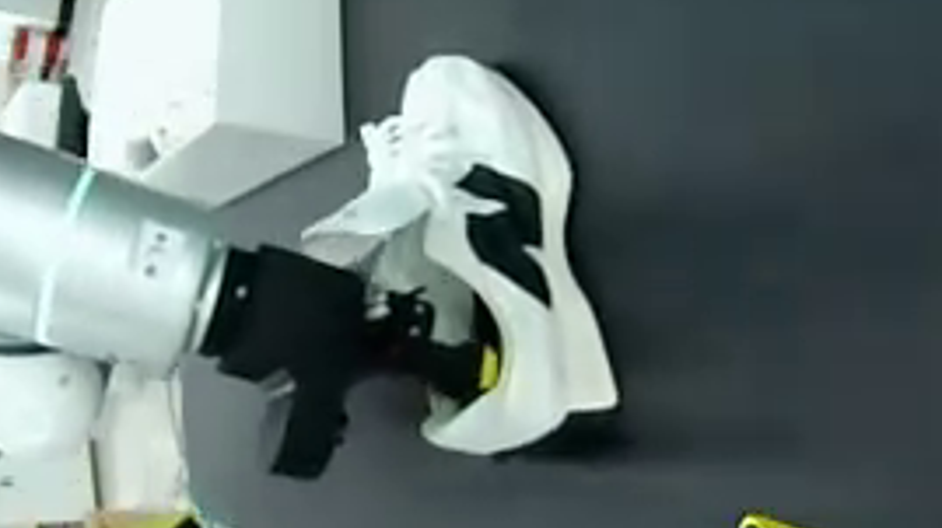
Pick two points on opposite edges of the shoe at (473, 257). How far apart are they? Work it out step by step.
Real span ≈ 23.4 cm
Opposite edges: (386, 119), (573, 415)
Apparent span = sqrt((573 - 386)^2 + (415 - 119)^2) = 350 px
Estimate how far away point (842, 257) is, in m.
0.369
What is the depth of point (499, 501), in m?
0.533
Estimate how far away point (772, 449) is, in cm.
39.0
